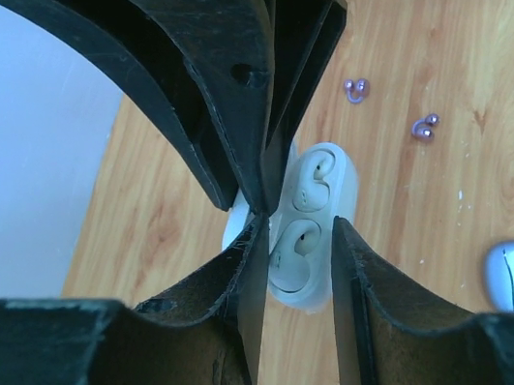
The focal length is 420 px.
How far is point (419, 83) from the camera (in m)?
0.429
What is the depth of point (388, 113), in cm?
43.5
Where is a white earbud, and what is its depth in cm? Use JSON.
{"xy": [289, 273], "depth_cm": 15.2}
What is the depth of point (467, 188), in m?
0.383
